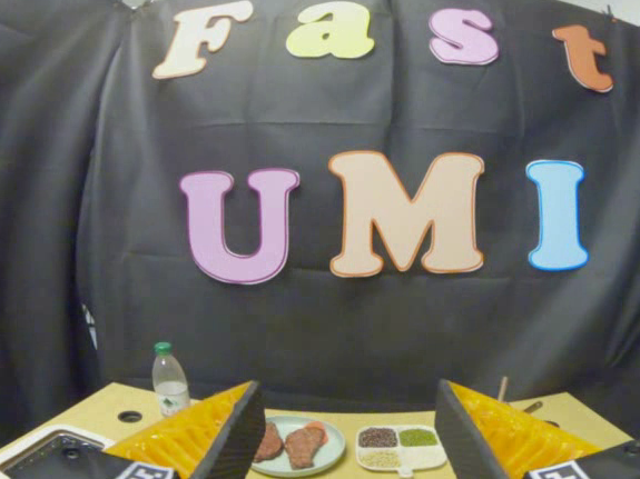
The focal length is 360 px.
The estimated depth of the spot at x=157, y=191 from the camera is 89 cm.
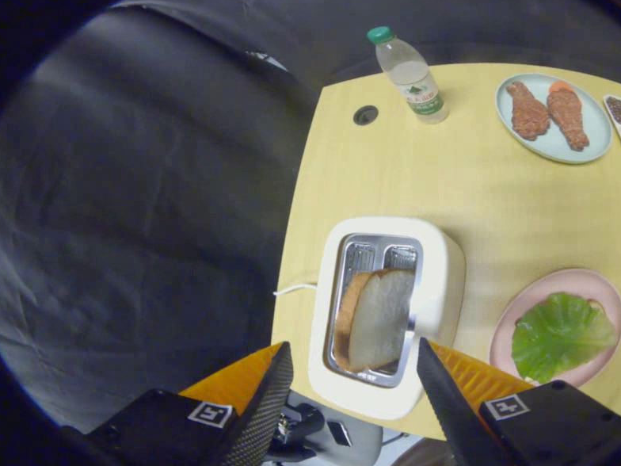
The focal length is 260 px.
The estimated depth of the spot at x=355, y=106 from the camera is 50 cm.
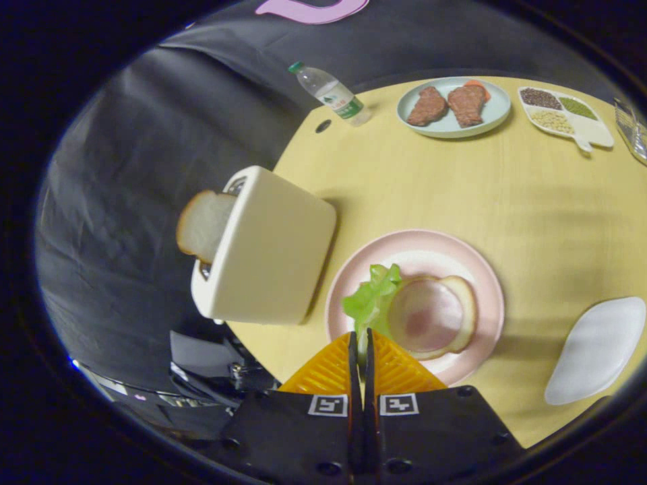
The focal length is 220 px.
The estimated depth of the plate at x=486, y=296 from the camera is 17 cm.
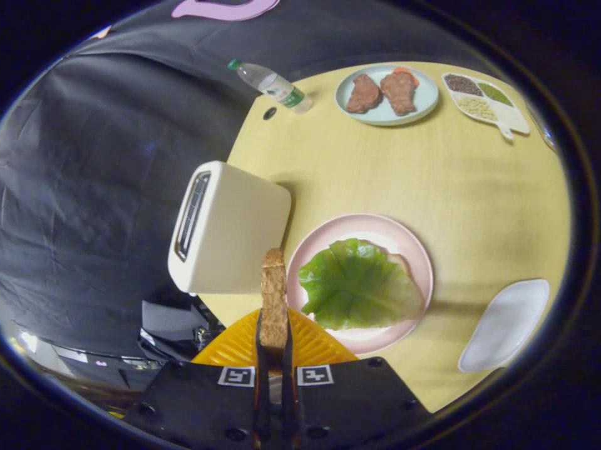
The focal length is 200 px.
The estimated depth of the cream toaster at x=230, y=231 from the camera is 28 cm.
